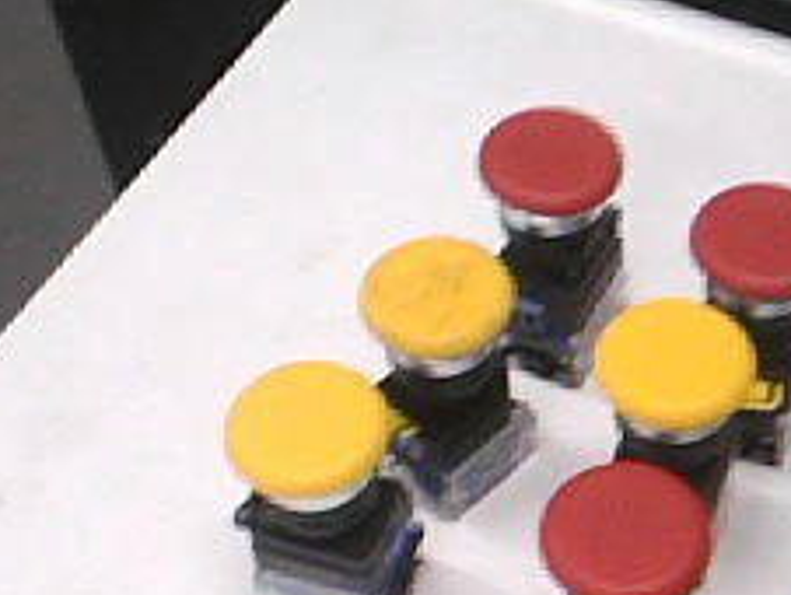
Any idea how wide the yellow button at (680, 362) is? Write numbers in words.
four centimetres
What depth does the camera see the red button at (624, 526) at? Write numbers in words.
thirty-seven centimetres
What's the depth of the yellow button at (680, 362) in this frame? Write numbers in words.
forty centimetres
